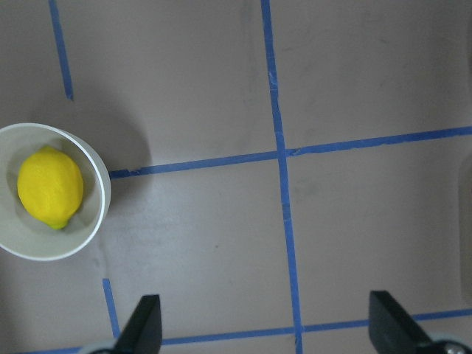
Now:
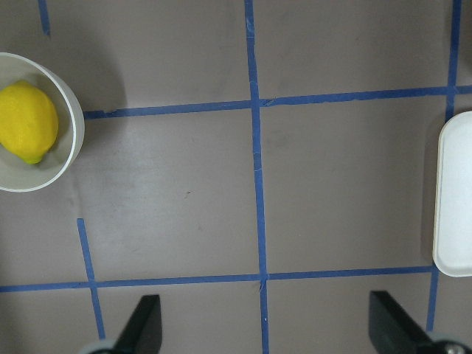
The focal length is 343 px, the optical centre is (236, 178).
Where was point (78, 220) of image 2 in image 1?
[104, 280]
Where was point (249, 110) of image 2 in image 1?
[276, 160]
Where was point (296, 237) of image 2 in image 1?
[330, 287]
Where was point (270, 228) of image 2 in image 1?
[303, 278]
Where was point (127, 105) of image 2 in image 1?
[152, 163]
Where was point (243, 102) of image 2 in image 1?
[269, 153]
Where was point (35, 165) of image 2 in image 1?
[60, 230]
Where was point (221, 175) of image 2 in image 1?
[250, 227]
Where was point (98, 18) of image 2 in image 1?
[121, 79]
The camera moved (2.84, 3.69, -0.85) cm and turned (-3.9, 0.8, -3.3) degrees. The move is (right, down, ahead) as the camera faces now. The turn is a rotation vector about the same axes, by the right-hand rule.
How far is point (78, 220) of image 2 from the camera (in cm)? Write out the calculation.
Same point in image 1: (104, 280)
Lens distortion: small
Without the rotation = (104, 280) rotated by (3.9, -0.8, 3.3) degrees = (96, 248)
Shift in y = 248 - 220 = 28 px
Pixels from centre = 248 - 178 = 70 px
Depth = (focal length × move down - pixels from centre × move ahead) / shift = (343 × 3.69 - 70 × (-0.85)) / 28 = (1265.67 - (-59.5)) / 28 = 1325.17 / 28 = 47.3 cm
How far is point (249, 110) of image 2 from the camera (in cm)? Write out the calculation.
Same point in image 1: (276, 160)
Lens distortion: small
Without the rotation = (276, 160) rotated by (3.9, -0.8, 3.3) degrees = (273, 139)
Shift in y = 139 - 110 = 29 px
Pixels from centre = 139 - 178 = -39 px
Depth = (focal length × move down - pixels from centre × move ahead) / shift = (343 × 3.69 - (-39) × (-0.85)) / 29 = (1265.67 - 33.15) / 29 = 1232.52 / 29 = 42.5 cm
